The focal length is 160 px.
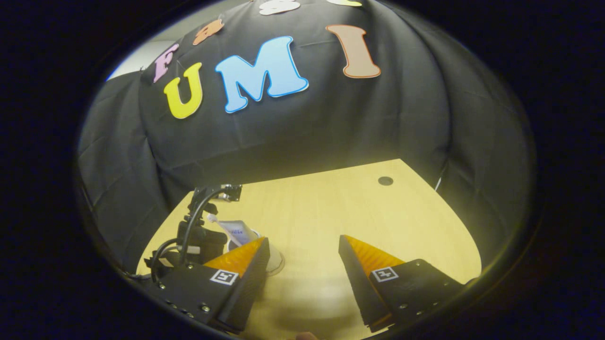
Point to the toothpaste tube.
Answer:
(236, 232)

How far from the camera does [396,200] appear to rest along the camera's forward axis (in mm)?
425

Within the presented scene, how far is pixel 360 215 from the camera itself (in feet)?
1.371

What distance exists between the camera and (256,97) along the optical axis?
0.509 m

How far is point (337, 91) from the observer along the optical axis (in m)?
0.483

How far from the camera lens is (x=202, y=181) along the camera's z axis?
0.771m

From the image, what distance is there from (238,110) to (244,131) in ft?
0.351

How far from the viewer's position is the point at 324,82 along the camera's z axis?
46.6 cm

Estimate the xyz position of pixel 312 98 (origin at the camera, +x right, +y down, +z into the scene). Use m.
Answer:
(0.036, -0.321, 0.506)

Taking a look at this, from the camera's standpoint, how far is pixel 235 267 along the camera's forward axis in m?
0.087

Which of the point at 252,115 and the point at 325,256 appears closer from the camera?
the point at 325,256

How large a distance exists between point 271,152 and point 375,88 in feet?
1.768

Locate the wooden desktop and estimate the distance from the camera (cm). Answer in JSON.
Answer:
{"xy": [330, 208], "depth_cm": 47.8}

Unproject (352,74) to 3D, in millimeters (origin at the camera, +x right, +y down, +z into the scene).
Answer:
(188, -426, 436)

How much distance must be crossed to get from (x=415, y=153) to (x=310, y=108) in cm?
56.2

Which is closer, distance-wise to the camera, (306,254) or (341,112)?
(306,254)

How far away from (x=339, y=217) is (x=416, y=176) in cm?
38.6

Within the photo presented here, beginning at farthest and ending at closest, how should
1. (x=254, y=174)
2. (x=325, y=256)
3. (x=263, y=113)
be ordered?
(x=254, y=174)
(x=263, y=113)
(x=325, y=256)

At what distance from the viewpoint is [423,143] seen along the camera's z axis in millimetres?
565
